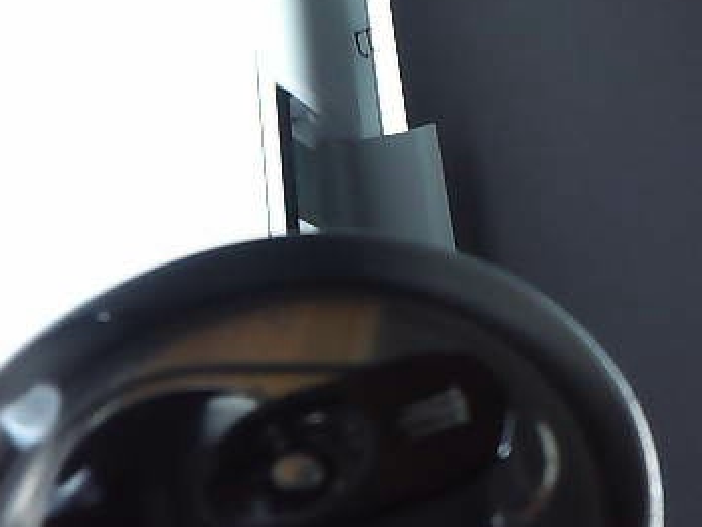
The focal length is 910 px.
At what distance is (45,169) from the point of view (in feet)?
1.013

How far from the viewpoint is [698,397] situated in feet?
1.479

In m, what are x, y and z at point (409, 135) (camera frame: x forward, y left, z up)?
(0.526, -0.034, 0.074)

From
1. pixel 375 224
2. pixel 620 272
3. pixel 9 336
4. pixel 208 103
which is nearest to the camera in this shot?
pixel 9 336

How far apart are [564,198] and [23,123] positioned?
0.303 metres

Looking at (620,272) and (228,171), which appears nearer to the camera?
(228,171)

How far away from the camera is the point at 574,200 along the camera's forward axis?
503 mm

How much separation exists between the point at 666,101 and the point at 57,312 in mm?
344

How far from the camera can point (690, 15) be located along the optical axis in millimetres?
495

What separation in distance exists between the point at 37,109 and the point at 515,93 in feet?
1.004

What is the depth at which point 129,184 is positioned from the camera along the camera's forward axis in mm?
346

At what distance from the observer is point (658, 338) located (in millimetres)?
466

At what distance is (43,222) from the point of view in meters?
0.303

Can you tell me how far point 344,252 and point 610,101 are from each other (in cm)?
45.9

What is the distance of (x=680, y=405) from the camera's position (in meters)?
0.454

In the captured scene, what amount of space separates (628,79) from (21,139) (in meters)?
0.338

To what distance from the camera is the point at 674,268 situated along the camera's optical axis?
470 mm

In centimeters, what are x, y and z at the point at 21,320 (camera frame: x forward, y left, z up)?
(28.5, 9.8, -1.6)

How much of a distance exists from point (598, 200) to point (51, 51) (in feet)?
0.982

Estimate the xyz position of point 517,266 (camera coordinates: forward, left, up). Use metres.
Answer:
(0.511, -0.094, -0.002)

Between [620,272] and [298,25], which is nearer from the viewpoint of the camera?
[620,272]

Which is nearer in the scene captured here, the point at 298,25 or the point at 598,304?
the point at 598,304

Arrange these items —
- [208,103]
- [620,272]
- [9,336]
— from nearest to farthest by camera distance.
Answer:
[9,336]
[208,103]
[620,272]
